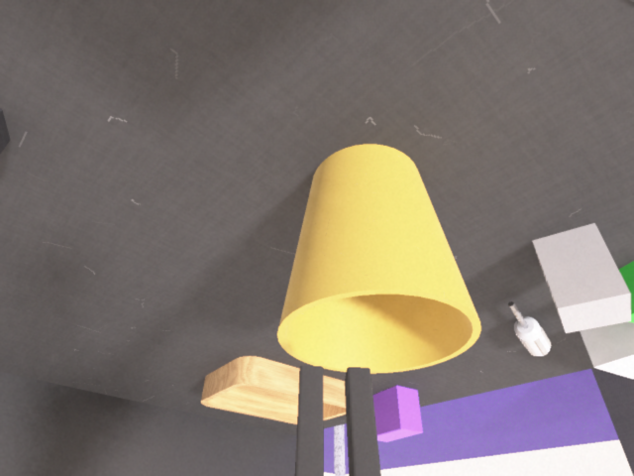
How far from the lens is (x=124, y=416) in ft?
1.77

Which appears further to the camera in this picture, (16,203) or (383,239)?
(16,203)

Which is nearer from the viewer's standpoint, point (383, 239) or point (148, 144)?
point (383, 239)

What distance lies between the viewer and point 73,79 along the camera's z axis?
173 mm

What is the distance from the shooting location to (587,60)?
0.16 m

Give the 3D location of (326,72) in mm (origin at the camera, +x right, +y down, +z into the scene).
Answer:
(4, -68, 168)

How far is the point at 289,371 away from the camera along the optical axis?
43.6cm

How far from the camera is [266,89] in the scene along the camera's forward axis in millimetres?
175

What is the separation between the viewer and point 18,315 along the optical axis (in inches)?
13.91

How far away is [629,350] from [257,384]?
0.32 meters

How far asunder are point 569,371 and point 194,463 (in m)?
0.49

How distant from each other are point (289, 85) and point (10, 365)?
1.560 feet

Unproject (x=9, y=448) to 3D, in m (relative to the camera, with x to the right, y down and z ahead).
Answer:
(-0.334, 0.229, 0.447)

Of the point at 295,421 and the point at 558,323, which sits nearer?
the point at 558,323

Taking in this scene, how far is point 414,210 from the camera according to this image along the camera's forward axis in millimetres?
168

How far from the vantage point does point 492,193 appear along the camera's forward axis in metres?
0.22

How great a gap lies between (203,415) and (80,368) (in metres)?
0.21
